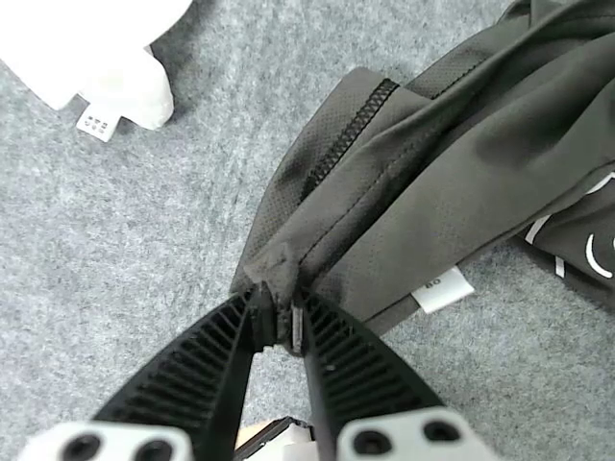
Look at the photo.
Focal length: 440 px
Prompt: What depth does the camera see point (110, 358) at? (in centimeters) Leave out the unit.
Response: 21.6

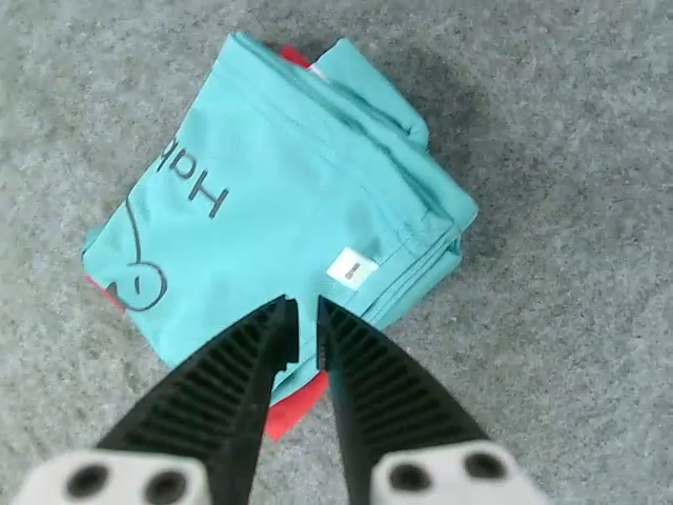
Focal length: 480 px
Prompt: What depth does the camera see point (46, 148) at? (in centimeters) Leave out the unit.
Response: 27.8

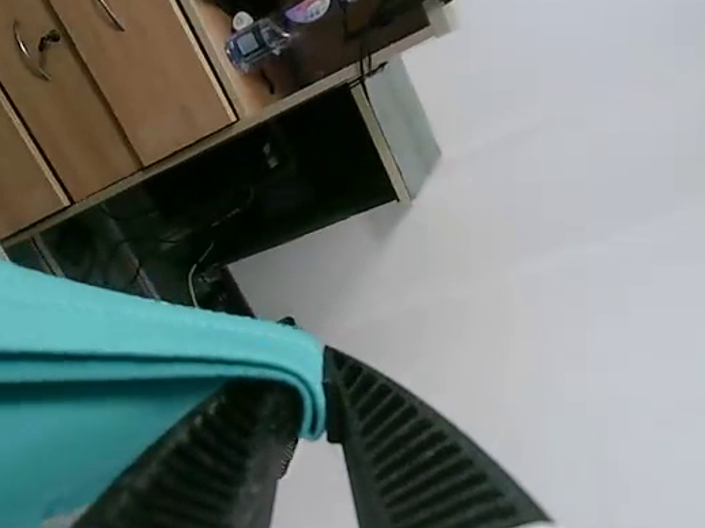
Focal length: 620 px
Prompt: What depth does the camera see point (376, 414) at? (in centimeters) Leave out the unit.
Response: 10.9

